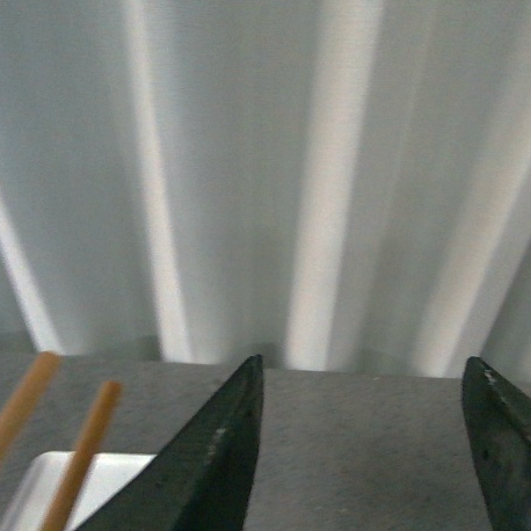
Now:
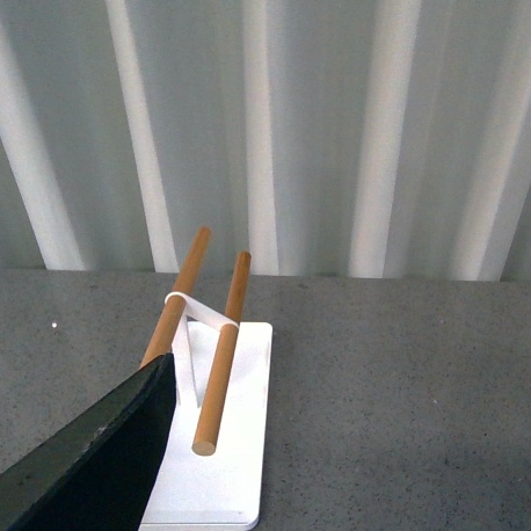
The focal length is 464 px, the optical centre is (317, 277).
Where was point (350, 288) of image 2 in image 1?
[279, 383]
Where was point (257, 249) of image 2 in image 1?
[165, 332]
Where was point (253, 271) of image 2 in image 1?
[163, 358]
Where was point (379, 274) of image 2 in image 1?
[321, 365]
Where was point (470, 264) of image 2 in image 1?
[435, 359]
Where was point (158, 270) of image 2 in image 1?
[37, 351]
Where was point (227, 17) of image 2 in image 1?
[107, 37]
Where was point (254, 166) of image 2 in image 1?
[153, 235]
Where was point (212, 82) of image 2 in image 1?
[94, 122]
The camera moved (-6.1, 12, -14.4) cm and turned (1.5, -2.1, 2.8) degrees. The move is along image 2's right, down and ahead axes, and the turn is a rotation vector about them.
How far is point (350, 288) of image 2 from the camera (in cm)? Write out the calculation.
Match in image 1: (279, 383)
Lens distortion: small
Without the rotation = (279, 383) rotated by (-1.5, 2.1, -2.8) degrees = (301, 397)
Parallax in y = 397 - 288 = 109 px
Pixels from centre = 397 - 277 = 120 px
Depth = (focal length × move down - pixels from centre × move ahead) / parallax = (464 × 12 - 120 × (-14.4)) / 109 = (5568 - (-1728)) / 109 = 7296 / 109 = 66.9 cm
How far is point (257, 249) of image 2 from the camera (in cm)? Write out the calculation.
Match in image 1: (165, 332)
Lens distortion: small
Without the rotation = (165, 332) rotated by (-1.5, 2.1, -2.8) degrees = (186, 351)
Parallax in y = 351 - 249 = 102 px
Pixels from centre = 351 - 277 = 74 px
Depth = (focal length × move down - pixels from centre × move ahead) / parallax = (464 × 12 - 74 × (-14.4)) / 102 = (5568 - (-1065.6)) / 102 = 6633.6 / 102 = 65.0 cm
